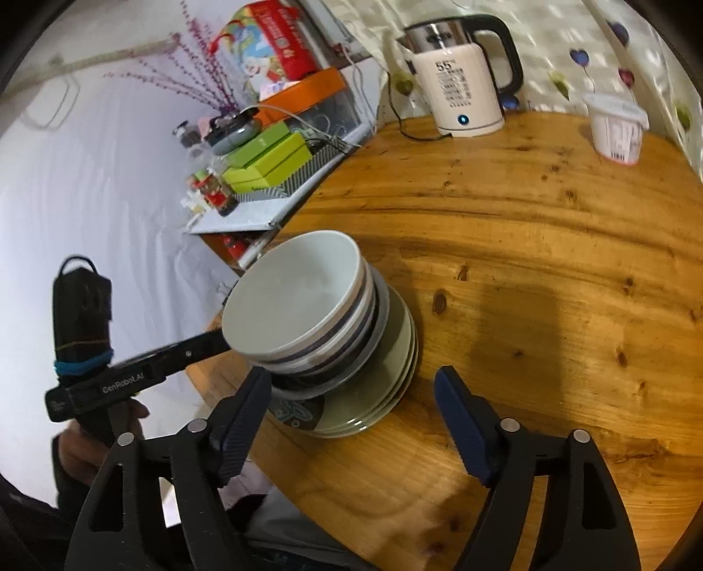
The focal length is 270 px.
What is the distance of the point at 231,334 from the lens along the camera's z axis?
17.2cm

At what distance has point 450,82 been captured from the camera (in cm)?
32.7

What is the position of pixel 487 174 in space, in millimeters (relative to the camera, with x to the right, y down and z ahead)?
(189, -172, 313)

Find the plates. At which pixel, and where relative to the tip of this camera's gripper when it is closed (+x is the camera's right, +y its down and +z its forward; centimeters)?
(391,377), offset (2.7, 1.9, 5.0)

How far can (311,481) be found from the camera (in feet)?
0.605

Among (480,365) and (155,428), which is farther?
(155,428)

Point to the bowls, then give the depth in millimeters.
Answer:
[303,298], 206 millimeters

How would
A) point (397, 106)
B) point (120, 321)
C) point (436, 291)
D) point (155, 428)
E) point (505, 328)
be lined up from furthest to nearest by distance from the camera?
point (155, 428), point (120, 321), point (397, 106), point (436, 291), point (505, 328)

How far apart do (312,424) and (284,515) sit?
218 mm

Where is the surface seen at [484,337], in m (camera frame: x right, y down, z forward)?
(0.107, 0.032, 0.196)

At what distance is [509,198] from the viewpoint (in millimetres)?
269

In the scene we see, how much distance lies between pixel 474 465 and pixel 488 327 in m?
0.154

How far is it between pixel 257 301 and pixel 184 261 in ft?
3.447

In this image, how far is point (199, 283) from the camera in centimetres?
108.6

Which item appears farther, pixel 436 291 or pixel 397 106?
pixel 397 106

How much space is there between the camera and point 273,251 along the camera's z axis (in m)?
0.219

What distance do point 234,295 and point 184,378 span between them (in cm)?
121.3

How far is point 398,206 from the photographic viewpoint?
1.153ft

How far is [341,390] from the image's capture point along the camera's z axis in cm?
19.8
